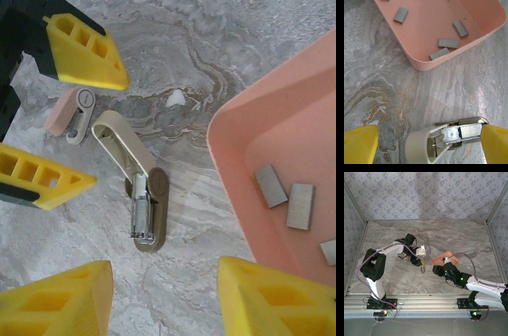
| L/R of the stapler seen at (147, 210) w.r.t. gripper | left |
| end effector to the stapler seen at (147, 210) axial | 10.8cm |
